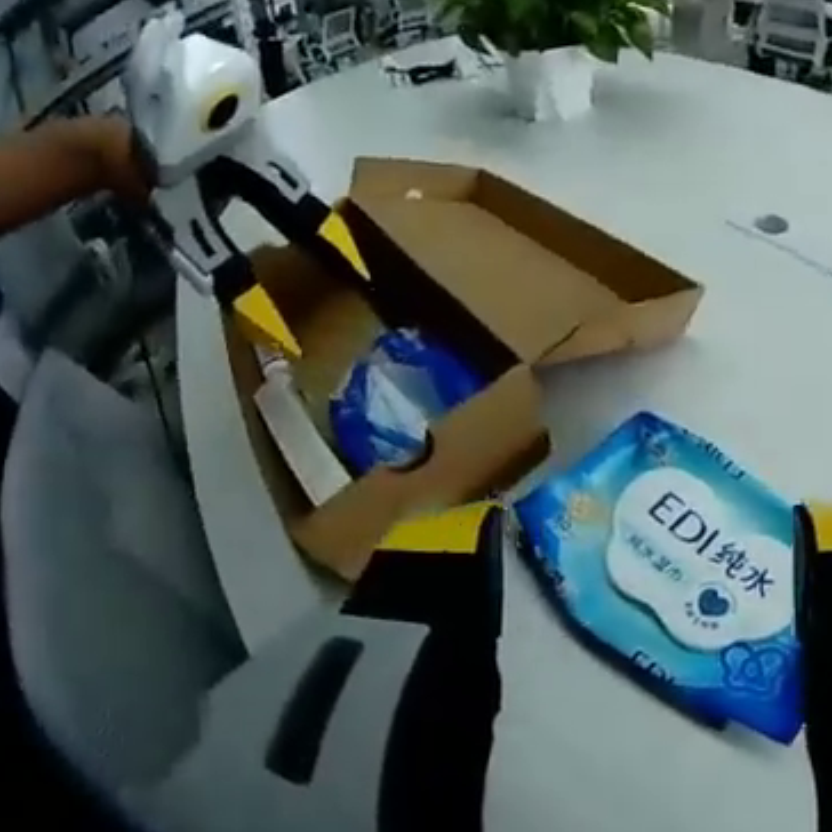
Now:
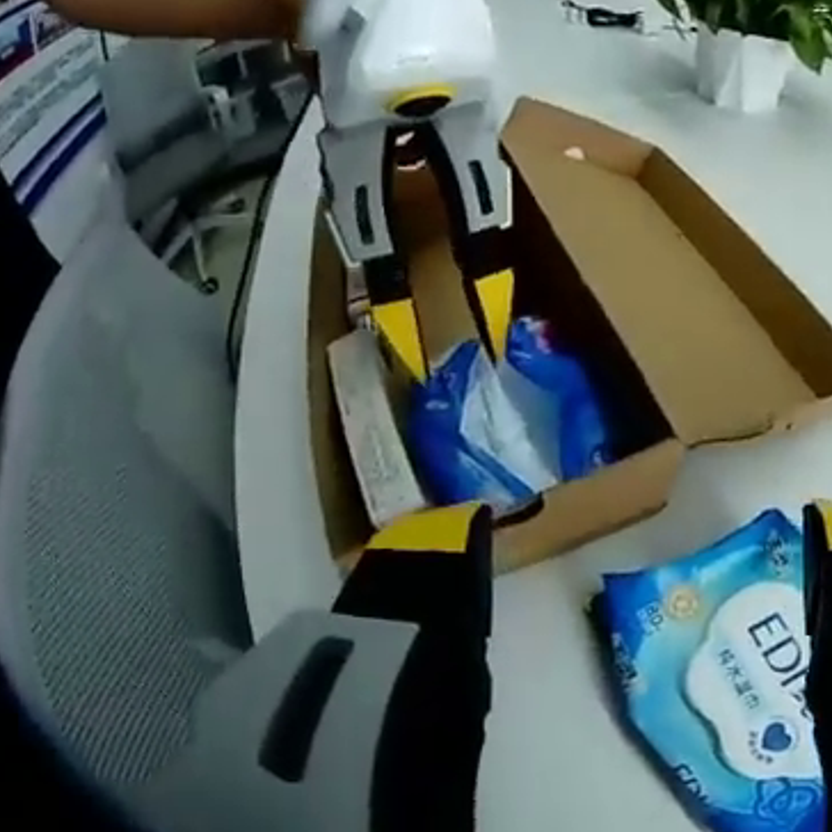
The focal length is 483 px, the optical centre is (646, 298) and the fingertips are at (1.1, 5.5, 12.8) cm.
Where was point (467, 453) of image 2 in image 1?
[379, 437]
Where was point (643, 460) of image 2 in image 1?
[499, 388]
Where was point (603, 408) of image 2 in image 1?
[472, 373]
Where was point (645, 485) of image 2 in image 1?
[515, 414]
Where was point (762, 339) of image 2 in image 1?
[587, 281]
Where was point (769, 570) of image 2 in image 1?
[651, 461]
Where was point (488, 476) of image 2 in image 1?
[397, 449]
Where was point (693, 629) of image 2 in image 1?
[600, 525]
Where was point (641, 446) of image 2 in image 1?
[495, 378]
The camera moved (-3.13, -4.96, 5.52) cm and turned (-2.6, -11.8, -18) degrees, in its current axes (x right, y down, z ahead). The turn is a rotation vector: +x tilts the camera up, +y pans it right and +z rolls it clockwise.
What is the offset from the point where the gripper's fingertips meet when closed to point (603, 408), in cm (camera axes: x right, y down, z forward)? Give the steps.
Match in image 1: (472, 373)
Lens distortion: small
With the camera's turn undone = (472, 373) rotated by (2.6, 11.8, 18) degrees = (567, 309)
Parallax in y = 309 - 408 = -99 px
Pixels from centre = 309 - 298 = 11 px
Depth = (focal length * move down - pixels from centre * move ahead) / parallax = (483 * (-4.96) - 11 * 5.52) / (-99) = (-2395.68 - 60.72) / (-99) = -2456.4 / (-99) = 24.8 cm
Right of the camera: about -2.2 cm
Down from the camera: about 5.8 cm
From the fingertips = (right, down, depth) - fingertips = (-2.2, 5.8, 24.8) - (1.1, 5.5, 12.8) = (-3.3, 0.3, 12.0) cm
Between the fingers? no
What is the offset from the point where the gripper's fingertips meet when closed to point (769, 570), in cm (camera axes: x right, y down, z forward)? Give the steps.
Match in image 1: (651, 461)
Lens distortion: too large to triangulate
Depth: about 20.3 cm
Right of the camera: about 6.0 cm
Down from the camera: about 13.3 cm
From the fingertips = (right, down, depth) - fingertips = (6.0, 13.3, 20.3) - (1.1, 5.5, 12.8) = (4.9, 7.8, 7.5) cm
Between the fingers? no
